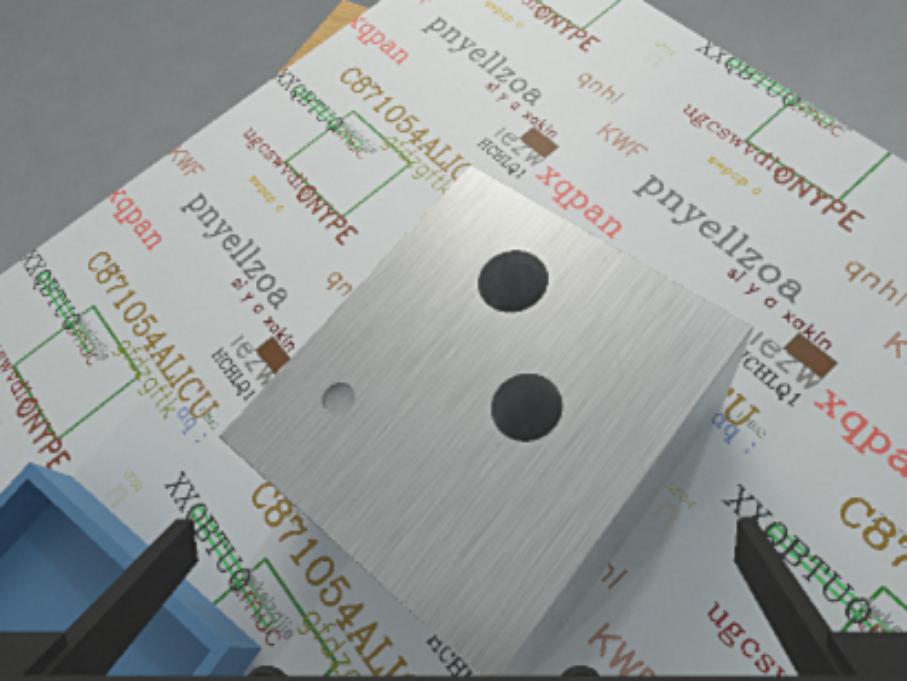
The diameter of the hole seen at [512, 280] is 26 millimeters.
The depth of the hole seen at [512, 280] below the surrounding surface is 37 millimeters.
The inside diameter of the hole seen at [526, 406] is 24 millimeters.
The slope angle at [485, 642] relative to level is 0°.
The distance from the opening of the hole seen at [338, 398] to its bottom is 3 millimeters.
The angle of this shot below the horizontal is 62°.
